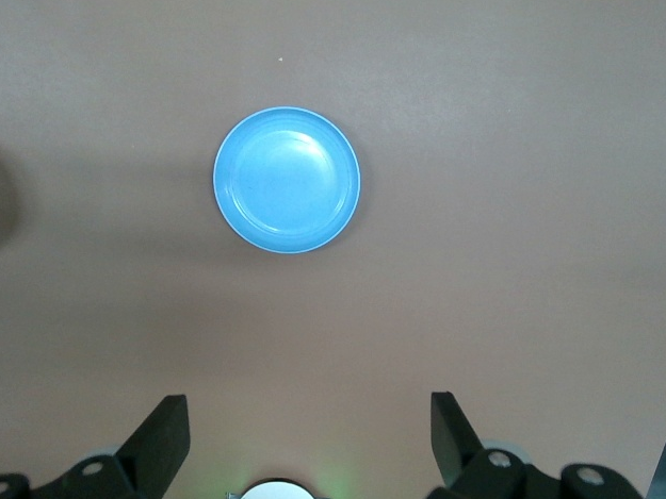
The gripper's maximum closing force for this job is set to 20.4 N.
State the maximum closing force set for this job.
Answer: 20.4 N
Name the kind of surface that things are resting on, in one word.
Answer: Tabletop
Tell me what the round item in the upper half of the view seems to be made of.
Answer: It seems to be made of smooth, shiny plastic.
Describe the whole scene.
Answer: A round blue plate lies on a plain, greyish-beige surface. Two black gripper fingers reach in from the bottom corners, and part of a white rounded object shows at the bottom edge between them. The rest of the surface is mostly bare, with a few soft shadows and reflections.
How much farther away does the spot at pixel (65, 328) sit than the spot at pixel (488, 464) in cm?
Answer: about 53.3 cm
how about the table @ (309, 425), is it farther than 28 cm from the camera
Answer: yes
